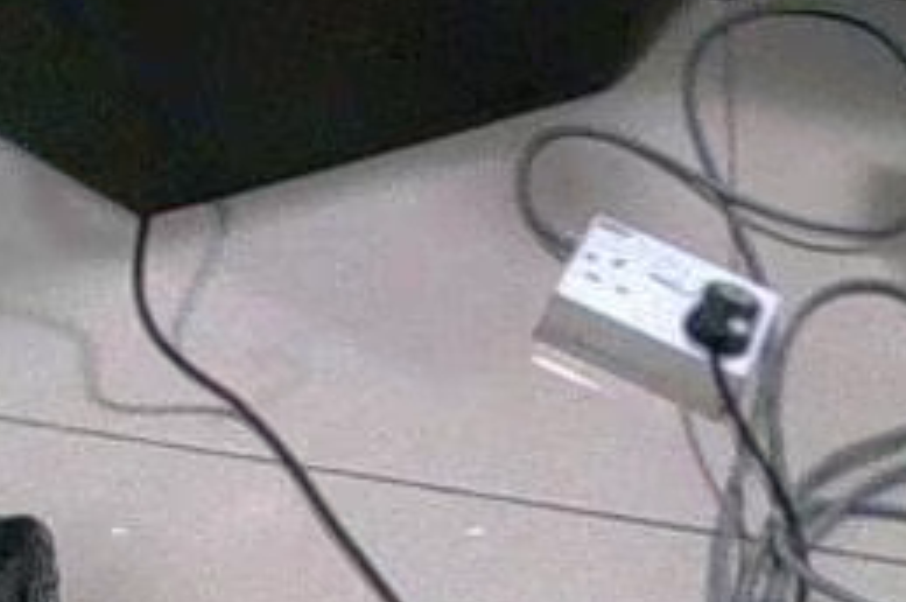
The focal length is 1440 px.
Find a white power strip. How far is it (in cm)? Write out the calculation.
Position in the image: (624, 295)
Edge pixels: (633, 383), (688, 255)
Size in the image = sqrt((688 - 633)**2 + (383 - 255)**2) = 139 px
Physical size ~ 9.2 cm
Distance = focal length * physical size / size in the image = 1440 * 9.2 / 139 = 95.3 cm
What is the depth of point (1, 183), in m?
0.95
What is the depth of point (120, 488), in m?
0.84
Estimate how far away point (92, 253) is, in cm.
92.8
